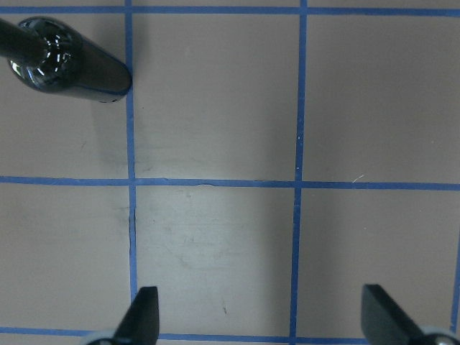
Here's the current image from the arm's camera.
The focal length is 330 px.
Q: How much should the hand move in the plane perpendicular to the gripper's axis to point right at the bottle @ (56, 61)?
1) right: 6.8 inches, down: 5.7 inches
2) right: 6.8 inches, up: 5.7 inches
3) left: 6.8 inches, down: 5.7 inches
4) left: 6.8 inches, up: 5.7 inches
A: 4
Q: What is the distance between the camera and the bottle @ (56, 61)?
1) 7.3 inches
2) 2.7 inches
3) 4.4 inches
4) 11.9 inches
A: 4
